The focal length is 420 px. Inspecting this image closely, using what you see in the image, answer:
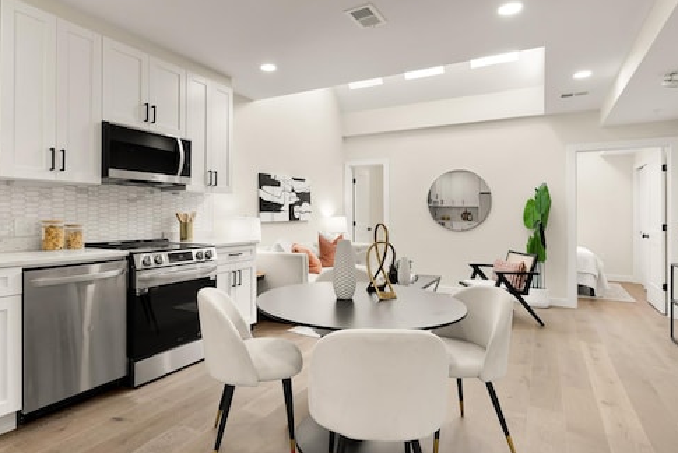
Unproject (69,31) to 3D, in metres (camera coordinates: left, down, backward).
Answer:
(1.83, -1.32, -2.67)

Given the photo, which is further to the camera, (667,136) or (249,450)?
(667,136)

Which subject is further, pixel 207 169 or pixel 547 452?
pixel 207 169

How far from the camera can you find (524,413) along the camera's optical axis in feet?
8.83

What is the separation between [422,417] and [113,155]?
8.76 feet

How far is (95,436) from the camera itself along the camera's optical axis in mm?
2219

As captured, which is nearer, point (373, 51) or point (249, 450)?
point (249, 450)

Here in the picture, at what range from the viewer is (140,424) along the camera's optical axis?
237 cm

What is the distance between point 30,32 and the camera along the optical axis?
2448mm

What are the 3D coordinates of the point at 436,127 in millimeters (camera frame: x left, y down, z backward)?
(-1524, -1564, -6744)

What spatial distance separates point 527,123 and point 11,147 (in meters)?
6.08

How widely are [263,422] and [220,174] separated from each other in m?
2.43

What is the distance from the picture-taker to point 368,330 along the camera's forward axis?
1.44 meters

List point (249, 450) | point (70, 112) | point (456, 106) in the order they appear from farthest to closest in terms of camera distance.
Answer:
point (456, 106) > point (70, 112) > point (249, 450)

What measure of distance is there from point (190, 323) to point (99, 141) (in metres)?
1.54

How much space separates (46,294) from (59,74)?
1445 millimetres

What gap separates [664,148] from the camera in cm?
547

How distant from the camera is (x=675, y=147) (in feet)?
17.5

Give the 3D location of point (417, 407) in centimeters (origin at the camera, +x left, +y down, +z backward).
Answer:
(-27, 62, -150)

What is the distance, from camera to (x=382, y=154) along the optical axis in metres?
7.19

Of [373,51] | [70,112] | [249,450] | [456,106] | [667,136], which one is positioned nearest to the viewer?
[249,450]

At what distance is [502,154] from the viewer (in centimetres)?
636

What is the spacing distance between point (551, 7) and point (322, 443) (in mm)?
3091
